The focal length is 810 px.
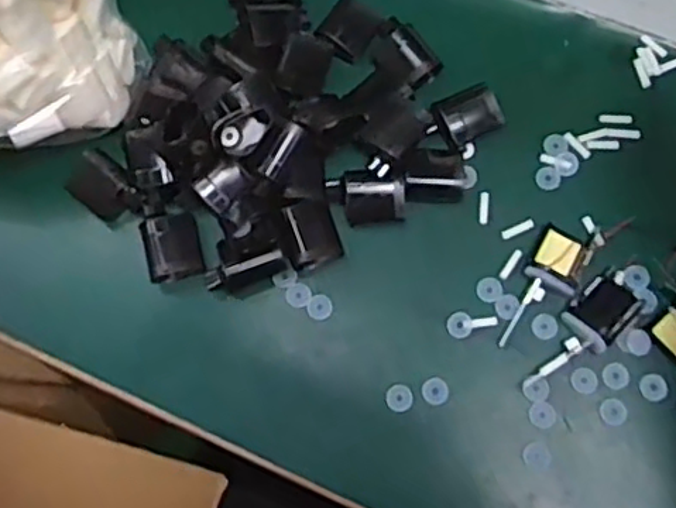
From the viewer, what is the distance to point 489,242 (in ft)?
1.872

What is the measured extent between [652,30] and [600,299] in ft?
0.715

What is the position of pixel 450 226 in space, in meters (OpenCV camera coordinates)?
(0.081, -0.020, 0.575)

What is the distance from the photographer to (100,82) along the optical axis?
22.56 inches

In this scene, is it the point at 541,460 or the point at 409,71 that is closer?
the point at 541,460

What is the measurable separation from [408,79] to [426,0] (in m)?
0.068

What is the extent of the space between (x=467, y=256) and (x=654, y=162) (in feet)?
0.505

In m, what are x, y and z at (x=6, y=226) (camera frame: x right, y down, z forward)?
(-0.244, -0.021, 0.610)

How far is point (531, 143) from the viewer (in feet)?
1.924

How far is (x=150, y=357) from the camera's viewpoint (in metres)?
0.581

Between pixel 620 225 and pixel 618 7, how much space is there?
0.177 meters

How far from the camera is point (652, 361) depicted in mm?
537

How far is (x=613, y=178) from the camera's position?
57.5cm

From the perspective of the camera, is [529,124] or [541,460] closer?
[541,460]

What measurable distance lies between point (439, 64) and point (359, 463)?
294mm

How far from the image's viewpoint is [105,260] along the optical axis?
60.0cm

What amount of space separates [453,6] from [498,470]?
0.336m

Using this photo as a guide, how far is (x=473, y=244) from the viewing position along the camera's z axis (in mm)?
571

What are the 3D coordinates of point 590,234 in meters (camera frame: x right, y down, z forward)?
(0.178, -0.013, 0.562)

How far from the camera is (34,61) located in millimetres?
522

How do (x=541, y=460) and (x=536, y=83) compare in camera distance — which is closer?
(x=541, y=460)
